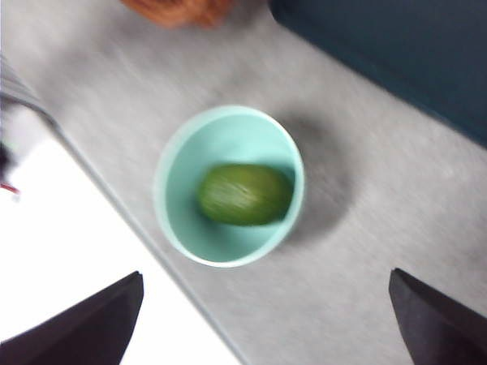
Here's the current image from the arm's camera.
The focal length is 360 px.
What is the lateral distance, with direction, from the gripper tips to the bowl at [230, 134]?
3.0 cm left.
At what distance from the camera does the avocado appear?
26.6 cm.
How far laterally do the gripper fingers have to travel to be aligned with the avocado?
2.0 cm left.
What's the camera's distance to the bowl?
30.3 cm.
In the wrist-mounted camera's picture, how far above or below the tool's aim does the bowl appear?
0.8 cm up.
